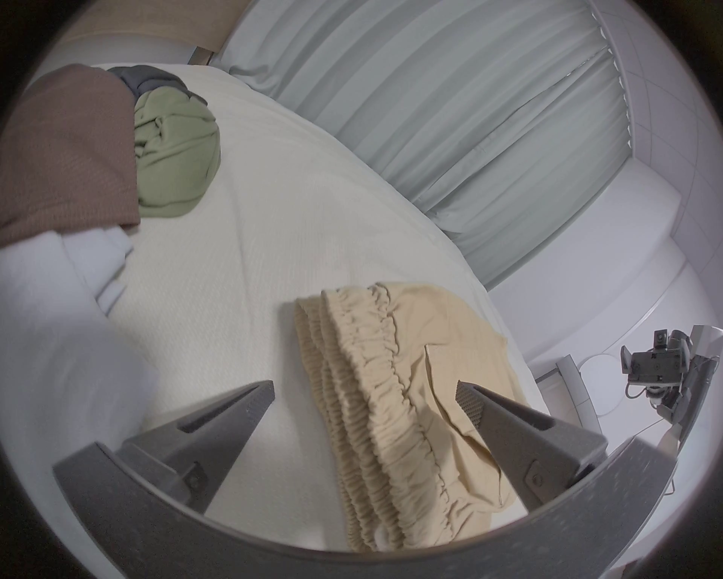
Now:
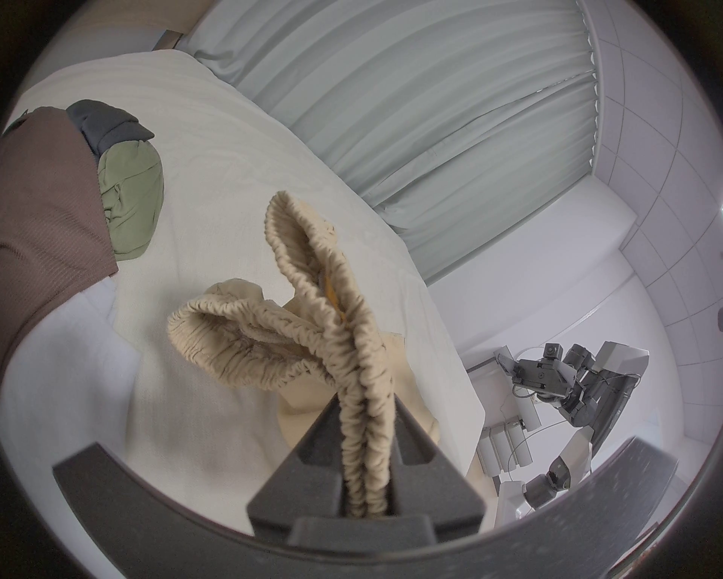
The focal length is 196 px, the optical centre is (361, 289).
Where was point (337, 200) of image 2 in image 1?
[396, 201]
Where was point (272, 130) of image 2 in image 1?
[320, 135]
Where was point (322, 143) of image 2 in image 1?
[369, 150]
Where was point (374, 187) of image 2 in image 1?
[424, 191]
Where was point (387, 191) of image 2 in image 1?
[438, 194]
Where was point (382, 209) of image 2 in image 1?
[434, 214]
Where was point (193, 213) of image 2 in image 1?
[259, 183]
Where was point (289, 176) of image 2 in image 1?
[350, 172]
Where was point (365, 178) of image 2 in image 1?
[415, 183]
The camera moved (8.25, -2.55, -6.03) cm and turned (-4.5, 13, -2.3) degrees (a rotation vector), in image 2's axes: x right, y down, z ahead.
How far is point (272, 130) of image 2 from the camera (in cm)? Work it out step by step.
In image 1: (320, 135)
Lens distortion: too large to triangulate
Estimated depth ≈ 58.6 cm
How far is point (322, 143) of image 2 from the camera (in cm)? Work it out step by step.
In image 1: (369, 150)
Lens distortion: too large to triangulate
Estimated depth ≈ 90.8 cm
